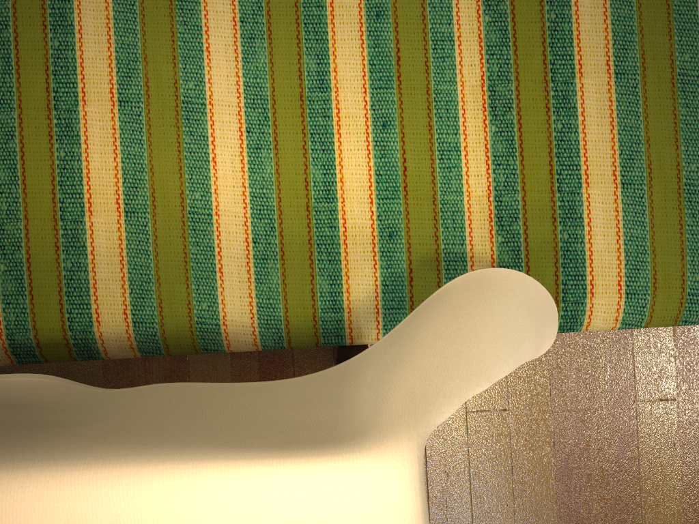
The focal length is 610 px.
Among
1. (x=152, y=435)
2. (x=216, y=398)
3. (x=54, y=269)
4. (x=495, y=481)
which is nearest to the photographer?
(x=152, y=435)

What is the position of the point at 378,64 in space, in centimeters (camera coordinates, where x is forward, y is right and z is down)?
(93, 4, -30)

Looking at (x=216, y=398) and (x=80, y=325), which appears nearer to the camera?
(x=216, y=398)

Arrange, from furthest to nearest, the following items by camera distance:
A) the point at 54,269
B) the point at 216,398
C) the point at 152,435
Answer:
the point at 54,269
the point at 216,398
the point at 152,435

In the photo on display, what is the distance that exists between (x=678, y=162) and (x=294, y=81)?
0.60m

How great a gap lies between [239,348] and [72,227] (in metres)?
0.31

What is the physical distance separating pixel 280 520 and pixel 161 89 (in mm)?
674

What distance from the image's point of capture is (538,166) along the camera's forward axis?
36.5 inches

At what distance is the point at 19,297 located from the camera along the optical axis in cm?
93

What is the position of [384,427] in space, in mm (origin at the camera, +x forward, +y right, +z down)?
(545, 32, 149)

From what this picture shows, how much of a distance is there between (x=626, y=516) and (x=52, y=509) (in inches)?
46.2

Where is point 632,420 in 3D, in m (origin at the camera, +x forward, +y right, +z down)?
(1.27, 0.59, 0.33)

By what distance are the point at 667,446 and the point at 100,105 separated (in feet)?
4.17

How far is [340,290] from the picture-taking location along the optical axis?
0.93m

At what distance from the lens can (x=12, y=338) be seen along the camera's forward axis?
0.93 meters

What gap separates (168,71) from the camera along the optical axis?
925 mm

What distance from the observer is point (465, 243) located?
927mm

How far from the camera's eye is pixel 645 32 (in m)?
0.93

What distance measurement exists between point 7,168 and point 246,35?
0.42 m

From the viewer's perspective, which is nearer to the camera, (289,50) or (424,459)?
(289,50)

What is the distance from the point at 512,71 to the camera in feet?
3.04

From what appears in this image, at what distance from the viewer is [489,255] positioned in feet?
3.04
